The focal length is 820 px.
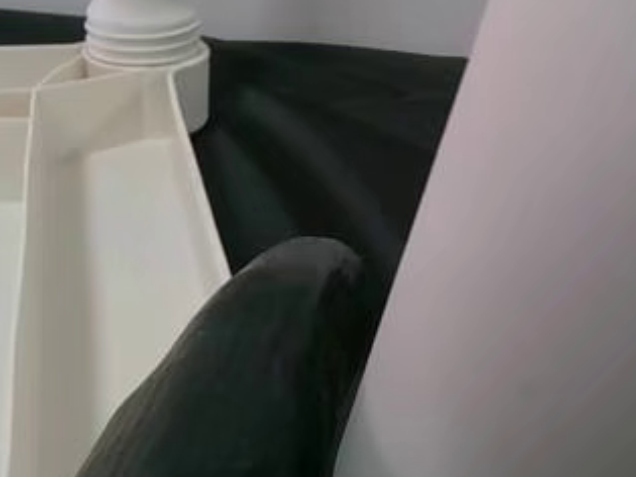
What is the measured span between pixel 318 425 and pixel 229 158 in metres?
0.352

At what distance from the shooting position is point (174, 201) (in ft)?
1.181

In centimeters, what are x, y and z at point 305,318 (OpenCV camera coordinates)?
(-0.1, 0.7, 7.2)

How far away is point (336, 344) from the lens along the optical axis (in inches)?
2.80

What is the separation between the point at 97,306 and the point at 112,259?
27mm

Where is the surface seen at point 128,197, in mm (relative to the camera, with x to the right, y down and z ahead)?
(-79, -18, 361)

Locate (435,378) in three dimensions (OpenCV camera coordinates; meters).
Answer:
(0.008, 0.010, 0.056)

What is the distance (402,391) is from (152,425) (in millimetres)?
19

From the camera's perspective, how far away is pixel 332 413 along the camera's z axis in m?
0.067

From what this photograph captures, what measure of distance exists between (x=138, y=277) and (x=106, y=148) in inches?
3.85

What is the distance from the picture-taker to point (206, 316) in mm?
74

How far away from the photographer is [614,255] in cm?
5.4

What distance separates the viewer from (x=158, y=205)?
358 mm

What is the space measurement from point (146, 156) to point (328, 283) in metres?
0.326

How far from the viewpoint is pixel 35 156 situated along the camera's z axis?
331 millimetres

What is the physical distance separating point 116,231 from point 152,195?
0.030m

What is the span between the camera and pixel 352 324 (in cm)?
7.4

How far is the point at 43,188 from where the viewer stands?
0.331 metres
